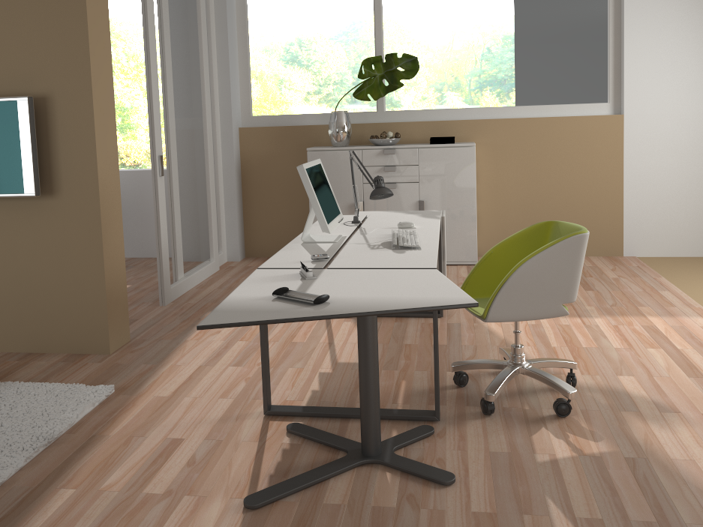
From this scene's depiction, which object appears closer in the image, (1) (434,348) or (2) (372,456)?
(2) (372,456)

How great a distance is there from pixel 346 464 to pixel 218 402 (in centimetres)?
91

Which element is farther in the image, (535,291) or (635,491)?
(535,291)

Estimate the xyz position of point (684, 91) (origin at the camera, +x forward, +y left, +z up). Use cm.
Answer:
(574, -296, 152)

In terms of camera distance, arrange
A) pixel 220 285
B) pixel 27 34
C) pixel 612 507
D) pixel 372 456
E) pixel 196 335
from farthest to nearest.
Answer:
1. pixel 220 285
2. pixel 196 335
3. pixel 27 34
4. pixel 372 456
5. pixel 612 507

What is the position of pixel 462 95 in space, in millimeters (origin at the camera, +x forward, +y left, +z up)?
(6128, -1056, 1589)

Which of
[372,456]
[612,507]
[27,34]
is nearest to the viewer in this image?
[612,507]

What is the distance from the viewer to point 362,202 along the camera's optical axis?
5985 millimetres

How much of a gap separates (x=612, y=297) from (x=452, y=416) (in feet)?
7.61

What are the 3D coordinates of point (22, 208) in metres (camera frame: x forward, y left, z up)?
(3.91, 1.96, 0.33)

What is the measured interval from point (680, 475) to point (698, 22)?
4.57 metres

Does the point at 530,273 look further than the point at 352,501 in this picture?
Yes

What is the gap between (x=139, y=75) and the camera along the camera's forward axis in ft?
42.0

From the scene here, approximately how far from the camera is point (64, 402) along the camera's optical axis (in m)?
3.28

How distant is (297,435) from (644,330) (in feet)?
7.71

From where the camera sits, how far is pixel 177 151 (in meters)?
5.19

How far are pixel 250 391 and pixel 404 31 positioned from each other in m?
4.01

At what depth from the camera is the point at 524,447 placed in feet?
9.15

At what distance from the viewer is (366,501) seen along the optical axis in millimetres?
2456

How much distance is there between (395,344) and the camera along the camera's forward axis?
403 cm

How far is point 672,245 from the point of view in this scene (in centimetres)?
606

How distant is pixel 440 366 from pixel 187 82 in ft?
10.6

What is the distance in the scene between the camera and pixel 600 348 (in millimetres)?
3858
